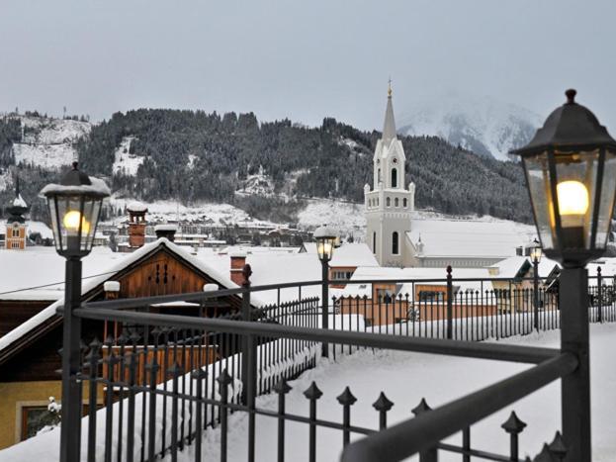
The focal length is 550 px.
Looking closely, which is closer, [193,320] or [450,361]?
[193,320]

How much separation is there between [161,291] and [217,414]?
819cm

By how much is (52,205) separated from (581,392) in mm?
3382

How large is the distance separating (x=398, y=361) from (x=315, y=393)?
6.31 metres

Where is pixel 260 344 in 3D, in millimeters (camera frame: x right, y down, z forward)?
(-570, 1370, 6626)

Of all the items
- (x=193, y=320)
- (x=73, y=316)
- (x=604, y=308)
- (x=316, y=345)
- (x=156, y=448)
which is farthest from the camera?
(x=604, y=308)

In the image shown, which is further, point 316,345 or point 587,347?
point 316,345

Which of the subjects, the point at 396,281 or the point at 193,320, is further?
the point at 396,281

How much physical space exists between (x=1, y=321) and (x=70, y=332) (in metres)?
12.1

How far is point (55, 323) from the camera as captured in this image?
11.5m

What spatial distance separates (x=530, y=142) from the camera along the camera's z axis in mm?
2233

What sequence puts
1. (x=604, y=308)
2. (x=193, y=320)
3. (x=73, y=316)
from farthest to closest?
(x=604, y=308) > (x=73, y=316) > (x=193, y=320)

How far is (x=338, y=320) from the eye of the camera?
18479 millimetres

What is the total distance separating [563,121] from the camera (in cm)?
217

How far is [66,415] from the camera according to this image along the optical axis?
3.58 metres

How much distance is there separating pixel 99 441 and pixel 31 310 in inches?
438

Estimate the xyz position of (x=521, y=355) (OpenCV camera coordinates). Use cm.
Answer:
(81, 47, 205)

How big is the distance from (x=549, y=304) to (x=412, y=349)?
1439 centimetres

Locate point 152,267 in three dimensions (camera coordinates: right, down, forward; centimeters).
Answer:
(-372, 88, 1327)

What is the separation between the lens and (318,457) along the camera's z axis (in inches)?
188

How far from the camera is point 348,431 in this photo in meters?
2.53

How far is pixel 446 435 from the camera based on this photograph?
1194 mm

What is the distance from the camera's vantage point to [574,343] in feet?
6.80
